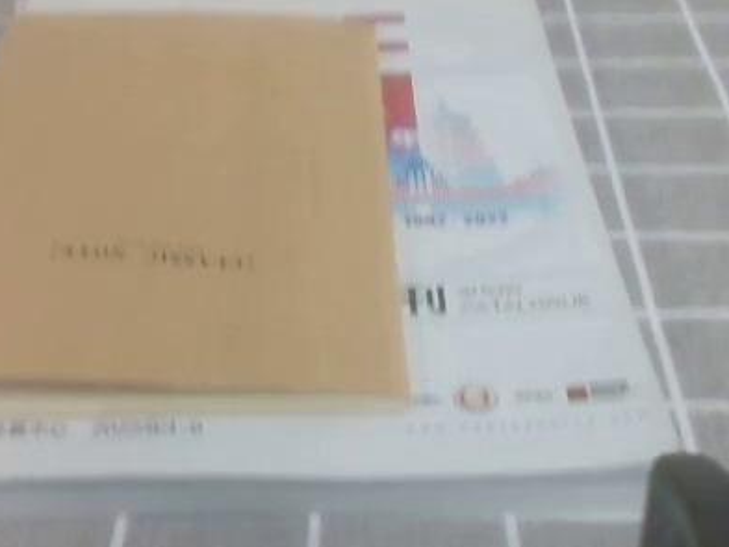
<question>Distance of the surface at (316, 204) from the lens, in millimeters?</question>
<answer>353 mm or so.</answer>
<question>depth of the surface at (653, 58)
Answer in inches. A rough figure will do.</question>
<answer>It's 18 in away.</answer>
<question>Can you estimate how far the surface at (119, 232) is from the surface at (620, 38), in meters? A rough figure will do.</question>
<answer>Approximately 0.25 m.</answer>
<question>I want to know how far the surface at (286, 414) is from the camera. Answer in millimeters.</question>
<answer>I'd say 290 mm.</answer>
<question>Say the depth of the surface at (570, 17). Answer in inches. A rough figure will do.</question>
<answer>Depth: 20 in.</answer>
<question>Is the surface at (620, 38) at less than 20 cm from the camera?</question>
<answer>No.</answer>
